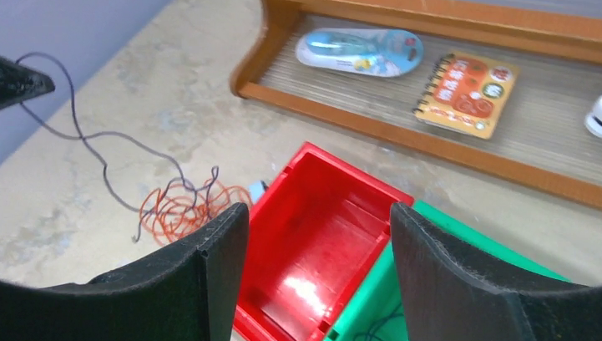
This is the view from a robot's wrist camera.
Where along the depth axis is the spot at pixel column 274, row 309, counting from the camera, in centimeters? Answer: about 36.3 centimeters
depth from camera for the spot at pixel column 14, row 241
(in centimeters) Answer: about 51.5 centimeters
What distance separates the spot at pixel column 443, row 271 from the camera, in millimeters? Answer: about 82 millimeters
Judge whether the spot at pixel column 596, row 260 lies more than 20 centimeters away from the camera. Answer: yes
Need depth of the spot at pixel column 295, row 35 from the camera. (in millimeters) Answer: about 545 millimeters
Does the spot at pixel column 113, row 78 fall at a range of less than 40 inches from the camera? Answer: yes
